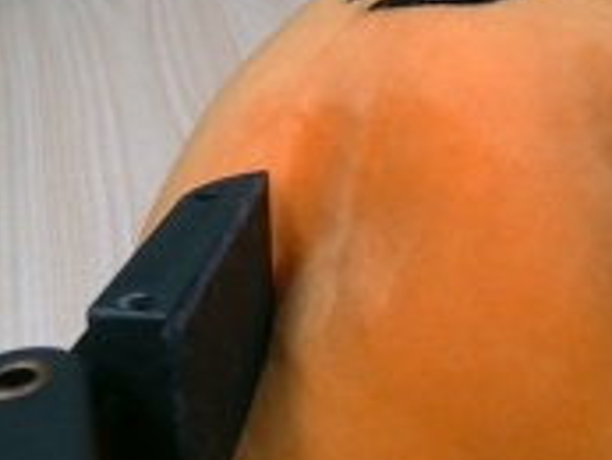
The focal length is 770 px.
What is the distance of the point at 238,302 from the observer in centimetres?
8.3

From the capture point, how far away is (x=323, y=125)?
0.323 ft

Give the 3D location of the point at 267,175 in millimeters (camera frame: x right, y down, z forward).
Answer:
(-4, -7, 96)

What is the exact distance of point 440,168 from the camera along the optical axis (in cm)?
8.7

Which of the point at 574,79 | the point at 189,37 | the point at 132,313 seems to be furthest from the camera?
the point at 189,37

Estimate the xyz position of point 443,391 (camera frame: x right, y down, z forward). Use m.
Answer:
(0.015, 0.017, 0.081)

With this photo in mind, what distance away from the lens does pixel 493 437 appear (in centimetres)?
7.9

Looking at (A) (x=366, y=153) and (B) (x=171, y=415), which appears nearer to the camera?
(B) (x=171, y=415)

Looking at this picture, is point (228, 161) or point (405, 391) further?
point (228, 161)

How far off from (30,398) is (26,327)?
0.487 ft

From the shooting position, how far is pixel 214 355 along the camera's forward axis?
7.7 centimetres

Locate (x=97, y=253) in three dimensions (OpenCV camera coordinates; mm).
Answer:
(-56, 6, 220)

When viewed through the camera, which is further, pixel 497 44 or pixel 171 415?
pixel 497 44

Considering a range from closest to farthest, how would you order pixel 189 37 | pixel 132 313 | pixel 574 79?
pixel 132 313 → pixel 574 79 → pixel 189 37

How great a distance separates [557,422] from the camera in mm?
78

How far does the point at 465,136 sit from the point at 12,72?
232mm

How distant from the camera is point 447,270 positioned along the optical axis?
8.4cm

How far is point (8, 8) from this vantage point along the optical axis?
0.31 metres

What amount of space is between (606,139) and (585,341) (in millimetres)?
25

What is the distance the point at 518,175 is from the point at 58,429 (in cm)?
5.2

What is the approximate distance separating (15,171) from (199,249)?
0.18 metres

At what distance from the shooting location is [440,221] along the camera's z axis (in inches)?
3.36

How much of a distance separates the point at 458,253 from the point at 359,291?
0.01 metres
